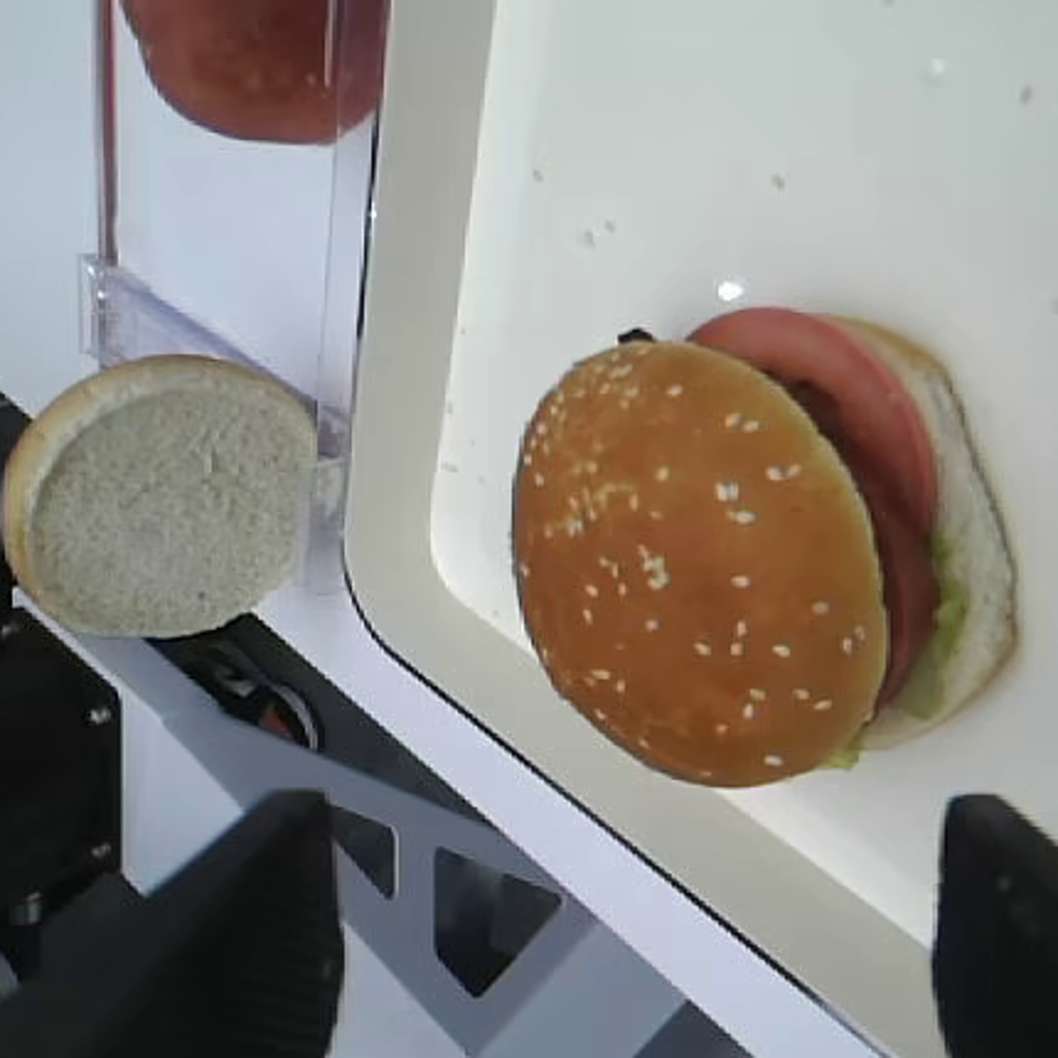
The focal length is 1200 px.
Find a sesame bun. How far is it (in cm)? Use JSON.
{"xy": [695, 554], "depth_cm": 20.1}
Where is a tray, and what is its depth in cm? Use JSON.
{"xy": [985, 178], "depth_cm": 21.5}
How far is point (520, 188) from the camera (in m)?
0.293
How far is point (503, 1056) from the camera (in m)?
0.531
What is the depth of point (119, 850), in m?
0.501
